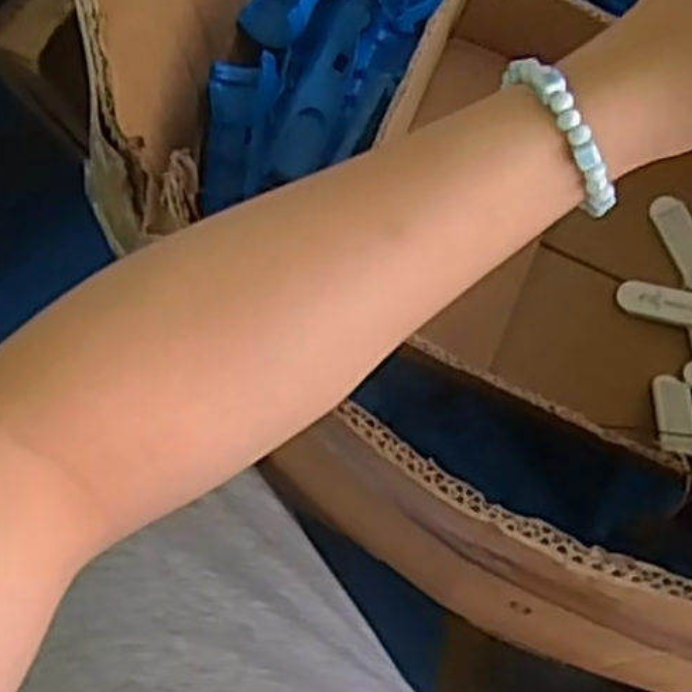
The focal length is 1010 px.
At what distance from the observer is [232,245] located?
1.001ft

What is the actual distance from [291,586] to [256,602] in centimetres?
2.3

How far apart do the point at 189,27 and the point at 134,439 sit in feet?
1.24

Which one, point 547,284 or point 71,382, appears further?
point 547,284

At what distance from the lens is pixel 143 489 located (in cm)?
32.2

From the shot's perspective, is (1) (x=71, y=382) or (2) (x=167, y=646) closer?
(1) (x=71, y=382)

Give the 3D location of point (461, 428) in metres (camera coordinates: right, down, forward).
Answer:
(0.067, 0.048, 0.583)

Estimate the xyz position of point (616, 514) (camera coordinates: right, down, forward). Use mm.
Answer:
(156, 97, 577)

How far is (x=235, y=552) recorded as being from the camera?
545 mm

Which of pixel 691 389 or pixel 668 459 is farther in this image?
pixel 691 389

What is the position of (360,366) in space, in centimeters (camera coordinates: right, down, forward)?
(0.5, 0.7, 33.6)

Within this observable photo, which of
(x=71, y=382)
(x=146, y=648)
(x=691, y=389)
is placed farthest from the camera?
(x=691, y=389)

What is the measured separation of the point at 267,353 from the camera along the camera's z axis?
316 millimetres

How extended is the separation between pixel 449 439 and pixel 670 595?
258mm

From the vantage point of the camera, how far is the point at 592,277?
60.4cm

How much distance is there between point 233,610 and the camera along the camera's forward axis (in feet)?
1.72

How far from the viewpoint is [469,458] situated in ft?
1.91

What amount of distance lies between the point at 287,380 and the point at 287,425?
0.067ft

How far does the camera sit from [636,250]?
61.2 centimetres

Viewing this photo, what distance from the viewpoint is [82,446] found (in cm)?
29.6

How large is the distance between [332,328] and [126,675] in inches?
9.89

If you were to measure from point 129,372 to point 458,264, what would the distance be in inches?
4.28

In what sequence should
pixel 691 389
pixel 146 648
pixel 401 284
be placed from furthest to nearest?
1. pixel 691 389
2. pixel 146 648
3. pixel 401 284
